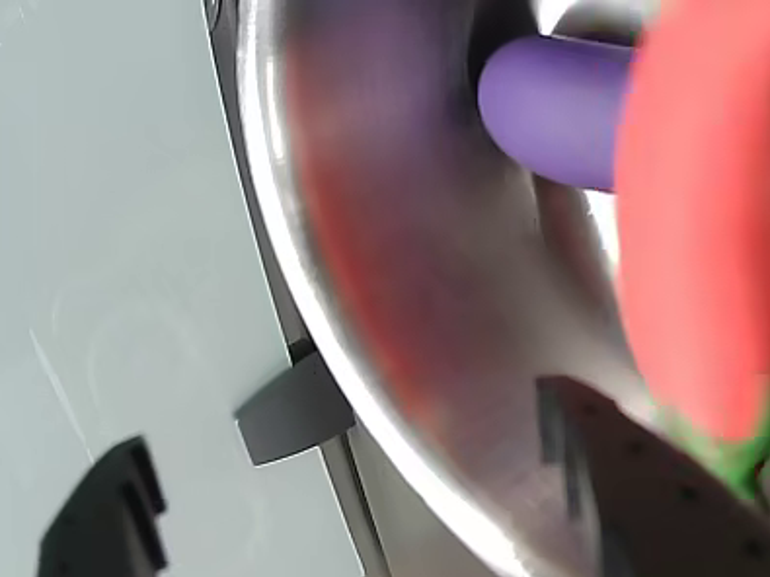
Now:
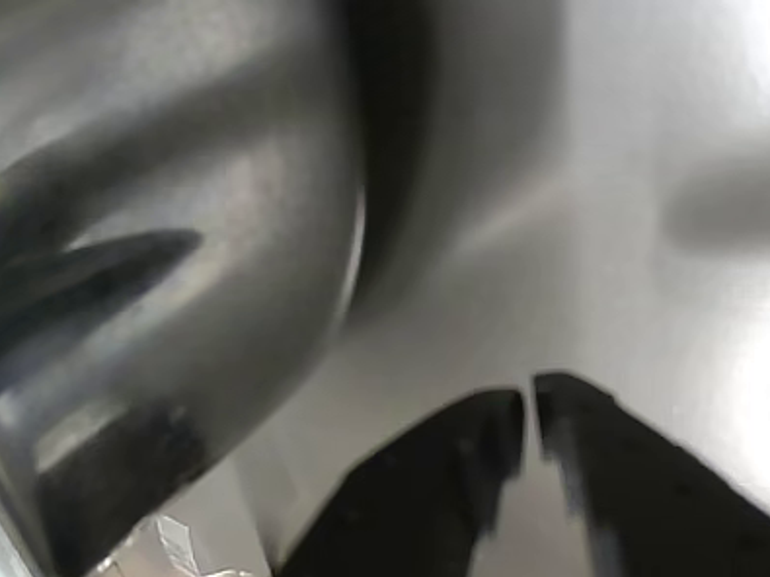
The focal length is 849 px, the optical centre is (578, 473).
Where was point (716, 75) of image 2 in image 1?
out of view
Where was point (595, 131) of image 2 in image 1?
out of view
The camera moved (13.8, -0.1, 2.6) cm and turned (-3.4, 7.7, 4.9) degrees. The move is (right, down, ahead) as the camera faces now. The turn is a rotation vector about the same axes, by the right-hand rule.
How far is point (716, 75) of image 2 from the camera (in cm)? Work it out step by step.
In image 1: out of view, so can't triangulate
Depth: about 11.3 cm
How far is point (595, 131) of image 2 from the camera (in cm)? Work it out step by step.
In image 1: out of view, so can't triangulate
Depth: about 13.1 cm
